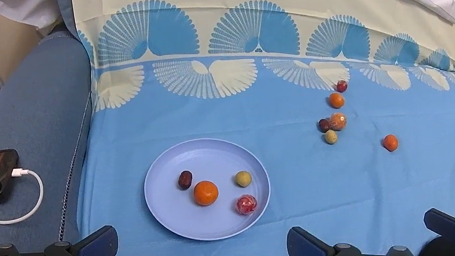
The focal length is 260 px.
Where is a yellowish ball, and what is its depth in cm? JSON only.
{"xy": [243, 179], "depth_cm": 41.9}
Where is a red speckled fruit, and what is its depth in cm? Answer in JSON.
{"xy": [246, 204], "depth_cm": 37.8}
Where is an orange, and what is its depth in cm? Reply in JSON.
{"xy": [205, 190], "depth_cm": 39.1}
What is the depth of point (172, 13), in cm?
57.5
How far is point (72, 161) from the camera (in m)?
0.422
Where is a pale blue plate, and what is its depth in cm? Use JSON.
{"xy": [212, 160], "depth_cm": 46.1}
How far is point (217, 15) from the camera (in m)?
0.601
